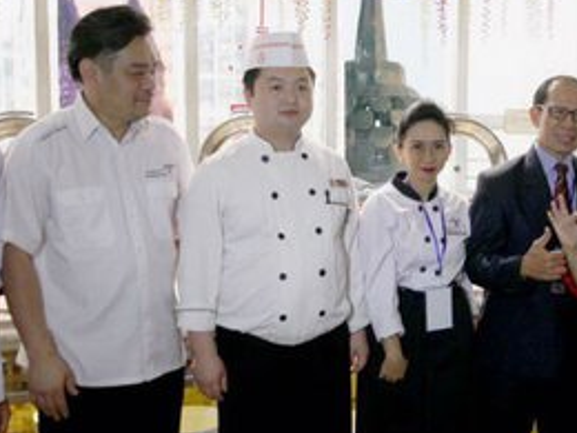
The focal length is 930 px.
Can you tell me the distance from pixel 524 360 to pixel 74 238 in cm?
135

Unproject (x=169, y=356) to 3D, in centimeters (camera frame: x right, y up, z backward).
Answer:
(-32, -38, -261)

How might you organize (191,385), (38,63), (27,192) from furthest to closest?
(38,63) > (191,385) > (27,192)

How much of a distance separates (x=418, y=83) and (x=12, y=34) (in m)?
2.14

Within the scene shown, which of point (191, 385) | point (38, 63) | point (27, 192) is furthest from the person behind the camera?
point (38, 63)

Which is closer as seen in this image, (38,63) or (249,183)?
(249,183)

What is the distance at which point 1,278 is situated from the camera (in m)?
2.52

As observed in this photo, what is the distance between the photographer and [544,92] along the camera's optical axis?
2.80 m

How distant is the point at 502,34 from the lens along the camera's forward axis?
5.25 m

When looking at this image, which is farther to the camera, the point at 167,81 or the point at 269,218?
the point at 167,81

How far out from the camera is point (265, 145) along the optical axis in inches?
105

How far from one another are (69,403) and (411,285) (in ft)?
3.42

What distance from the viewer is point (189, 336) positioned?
8.48 ft

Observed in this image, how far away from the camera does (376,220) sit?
2.84 metres

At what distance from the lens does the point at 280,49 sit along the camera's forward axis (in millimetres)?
2595

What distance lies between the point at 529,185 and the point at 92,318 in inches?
52.7

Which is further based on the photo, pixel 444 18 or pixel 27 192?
pixel 444 18

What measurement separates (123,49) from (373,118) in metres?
2.71

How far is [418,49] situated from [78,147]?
313 centimetres

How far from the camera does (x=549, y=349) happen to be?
108 inches

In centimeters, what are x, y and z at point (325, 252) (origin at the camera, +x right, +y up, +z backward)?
(10, -10, -262)

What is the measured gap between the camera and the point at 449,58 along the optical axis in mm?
5277

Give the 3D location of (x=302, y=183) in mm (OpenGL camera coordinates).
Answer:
(44, 93, -2638)
